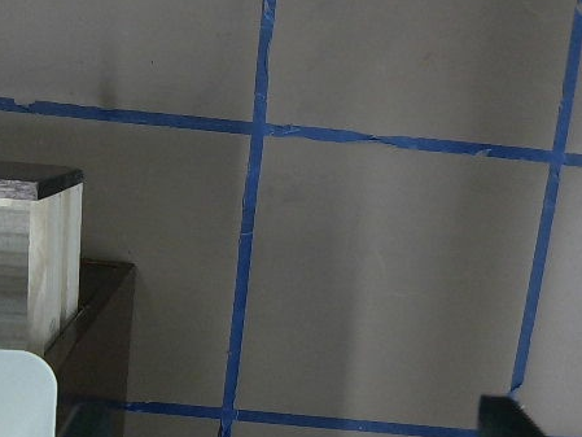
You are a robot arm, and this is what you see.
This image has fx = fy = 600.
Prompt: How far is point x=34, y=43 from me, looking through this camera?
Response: Somewhere near 44.2 cm.

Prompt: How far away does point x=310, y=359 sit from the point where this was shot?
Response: Point x=310, y=359 sits about 50.6 cm away.

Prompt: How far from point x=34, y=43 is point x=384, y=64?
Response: About 26.9 cm apart.

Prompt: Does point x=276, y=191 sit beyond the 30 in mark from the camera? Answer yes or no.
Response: No.

